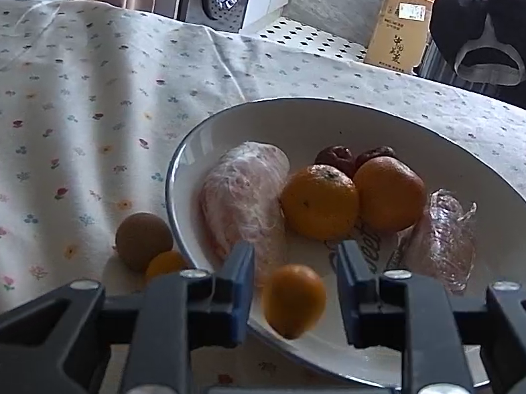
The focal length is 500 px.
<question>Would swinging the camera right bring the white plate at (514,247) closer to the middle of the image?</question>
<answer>yes</answer>
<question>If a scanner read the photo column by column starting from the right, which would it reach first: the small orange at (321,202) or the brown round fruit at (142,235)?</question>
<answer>the small orange</answer>
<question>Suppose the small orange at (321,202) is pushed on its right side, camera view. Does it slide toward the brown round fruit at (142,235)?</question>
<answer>yes</answer>
